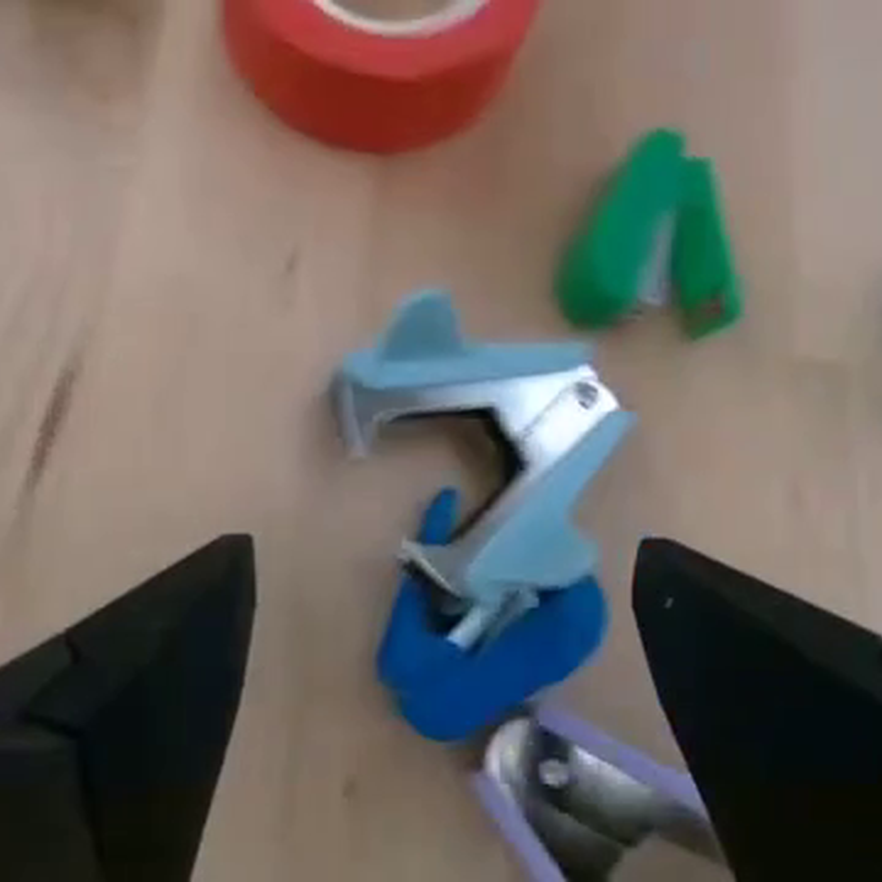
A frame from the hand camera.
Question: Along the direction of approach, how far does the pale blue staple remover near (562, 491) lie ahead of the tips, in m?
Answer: 0.030 metres more.

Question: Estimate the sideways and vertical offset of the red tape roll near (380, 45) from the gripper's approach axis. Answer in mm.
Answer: The gripper should go 10 millimetres to the left and 72 millimetres up.

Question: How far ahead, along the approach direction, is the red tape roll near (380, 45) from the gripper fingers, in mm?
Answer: Approx. 59 millimetres.

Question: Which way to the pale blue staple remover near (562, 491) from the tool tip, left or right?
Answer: Right, that's it.

